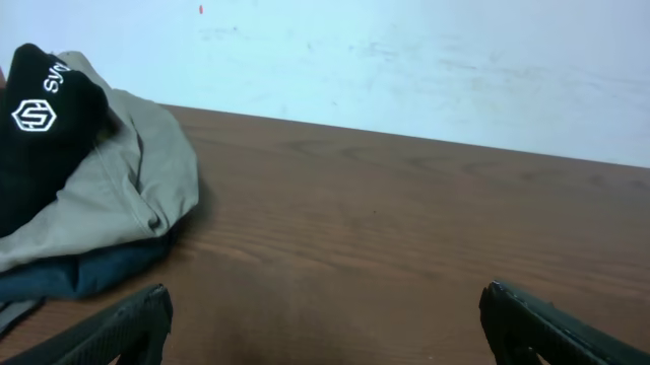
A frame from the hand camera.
(1) Please report the left/right offset of the cloth at (53, 105) from the gripper. Report lengths in metres. A rough figure will do.
Solution: It comes to 0.19 meters left.
(2) Tell me the along-axis distance from the gripper's tips to the cloth at (53, 105). Report lengths in metres. A rough figure will do.
Solution: 0.15 meters or so.
(3) in the cam frame, jaws up or down toward the cloth at (53, 105)
Solution: Shift up.
